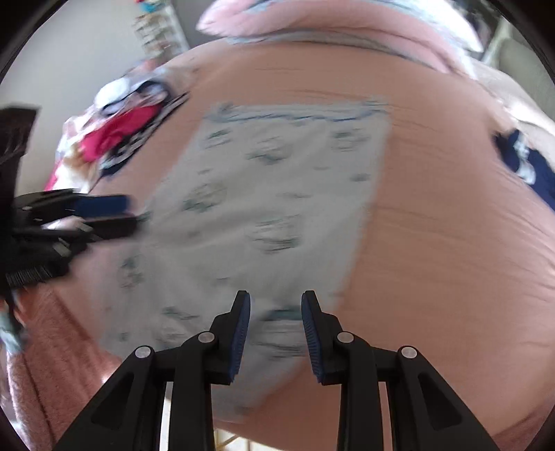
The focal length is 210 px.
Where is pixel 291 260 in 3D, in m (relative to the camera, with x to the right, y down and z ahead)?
(0.010, 0.013, 0.156)

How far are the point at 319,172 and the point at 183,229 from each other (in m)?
0.138

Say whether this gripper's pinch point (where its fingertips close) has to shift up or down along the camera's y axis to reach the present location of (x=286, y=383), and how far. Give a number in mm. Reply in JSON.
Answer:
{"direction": "down", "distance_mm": 58}

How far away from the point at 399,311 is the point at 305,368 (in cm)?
7.7

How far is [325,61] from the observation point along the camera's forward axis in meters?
0.367

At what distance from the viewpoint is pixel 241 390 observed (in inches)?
4.83

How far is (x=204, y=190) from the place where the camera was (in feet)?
0.675

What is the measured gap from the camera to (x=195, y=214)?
191mm

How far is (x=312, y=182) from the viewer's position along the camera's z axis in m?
0.188

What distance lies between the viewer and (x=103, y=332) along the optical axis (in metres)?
0.154

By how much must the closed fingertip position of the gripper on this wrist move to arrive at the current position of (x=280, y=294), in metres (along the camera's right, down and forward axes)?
(0.001, -0.001, 0.016)

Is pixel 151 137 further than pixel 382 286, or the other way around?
pixel 151 137

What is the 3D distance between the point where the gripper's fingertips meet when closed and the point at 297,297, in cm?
1.9

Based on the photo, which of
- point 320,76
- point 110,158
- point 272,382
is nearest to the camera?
point 272,382

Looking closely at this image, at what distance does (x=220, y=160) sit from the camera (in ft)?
0.735

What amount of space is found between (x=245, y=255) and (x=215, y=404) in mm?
117

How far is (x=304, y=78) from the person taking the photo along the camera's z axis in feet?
1.052

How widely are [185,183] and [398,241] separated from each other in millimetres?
219

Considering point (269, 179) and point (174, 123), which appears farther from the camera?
point (174, 123)

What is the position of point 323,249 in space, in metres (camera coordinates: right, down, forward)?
(0.035, 0.005, 0.159)

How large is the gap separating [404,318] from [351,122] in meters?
0.227

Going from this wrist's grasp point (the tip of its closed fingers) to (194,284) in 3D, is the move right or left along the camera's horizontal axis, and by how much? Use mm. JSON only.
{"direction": "left", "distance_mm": 66}

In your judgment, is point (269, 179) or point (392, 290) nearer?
point (392, 290)

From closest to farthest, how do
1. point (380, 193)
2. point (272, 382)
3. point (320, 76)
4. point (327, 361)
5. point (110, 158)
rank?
point (327, 361), point (272, 382), point (380, 193), point (110, 158), point (320, 76)

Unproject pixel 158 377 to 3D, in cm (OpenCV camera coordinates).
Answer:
(-4.5, 5.1, 6.1)

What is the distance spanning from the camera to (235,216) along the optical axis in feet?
0.592

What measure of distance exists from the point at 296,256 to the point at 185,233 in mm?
101
